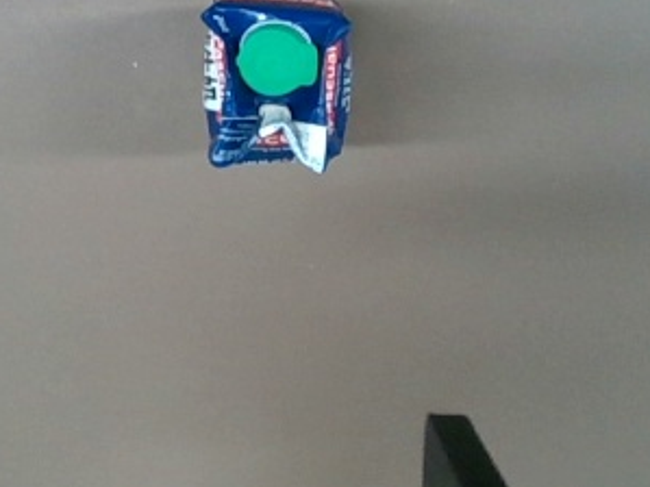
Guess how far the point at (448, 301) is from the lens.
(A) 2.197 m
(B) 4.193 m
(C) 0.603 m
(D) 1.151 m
(C)

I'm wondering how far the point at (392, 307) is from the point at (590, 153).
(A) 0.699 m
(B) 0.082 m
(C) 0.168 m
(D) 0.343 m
(C)

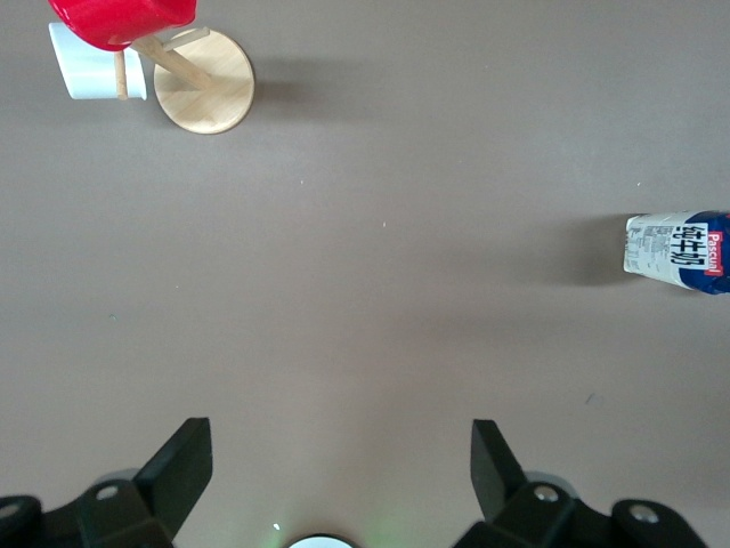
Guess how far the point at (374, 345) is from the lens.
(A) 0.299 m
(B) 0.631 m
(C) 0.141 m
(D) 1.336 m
(B)

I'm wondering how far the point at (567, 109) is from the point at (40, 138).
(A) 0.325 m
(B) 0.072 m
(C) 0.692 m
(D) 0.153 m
(C)

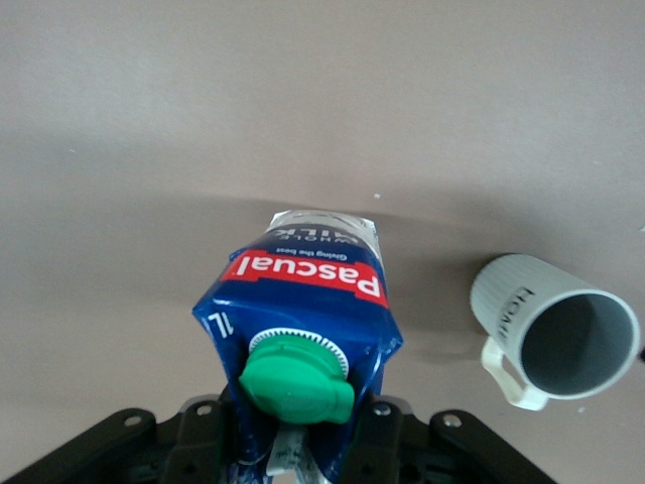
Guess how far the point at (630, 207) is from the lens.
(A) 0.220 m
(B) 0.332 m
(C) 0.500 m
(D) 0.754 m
(B)

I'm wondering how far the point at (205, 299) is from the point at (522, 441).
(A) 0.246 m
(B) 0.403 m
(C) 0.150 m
(B)

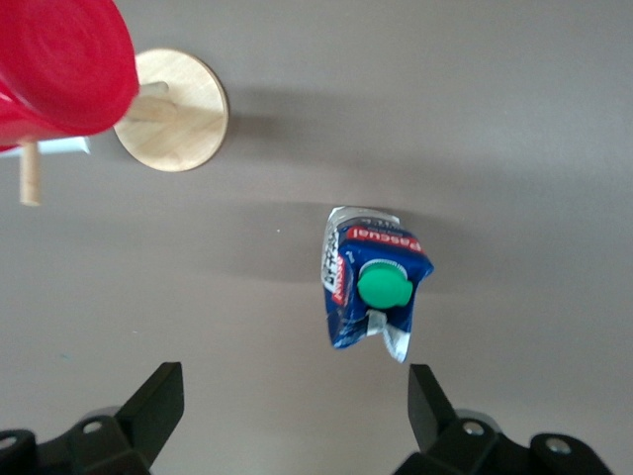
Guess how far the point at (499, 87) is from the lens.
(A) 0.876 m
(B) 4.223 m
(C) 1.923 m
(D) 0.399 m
(D)

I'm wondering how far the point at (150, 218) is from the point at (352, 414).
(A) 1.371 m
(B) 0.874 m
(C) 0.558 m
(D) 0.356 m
(D)

